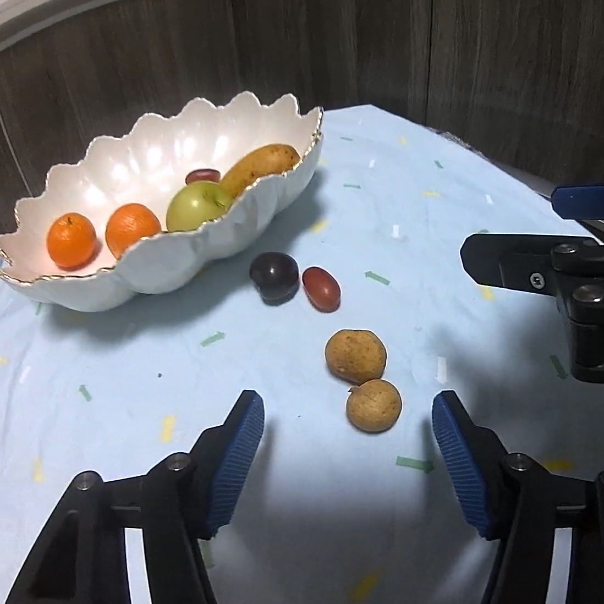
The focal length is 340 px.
Would moving the glossy red oval fruit at x=322, y=288 a bit to the left, as the camera sees it, bring it sideways closer to the green apple?
A. no B. yes
B
To lose sight of the green apple as quickly as possible by panning, which way should the camera go, right or left?
A. right B. left
A
Scanning the photo from its right edge to its left, does the centre come before or after the white scalloped bowl at x=154, y=244?
A. before B. after
A
